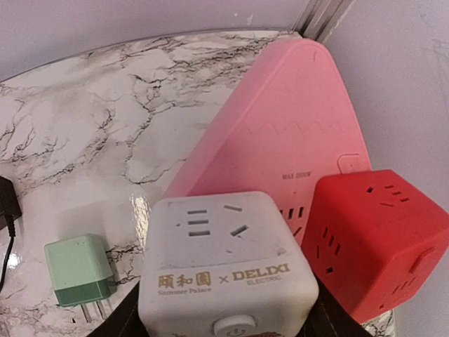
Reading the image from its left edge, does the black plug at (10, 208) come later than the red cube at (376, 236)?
No
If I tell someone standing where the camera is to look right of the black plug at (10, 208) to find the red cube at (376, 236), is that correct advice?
Yes
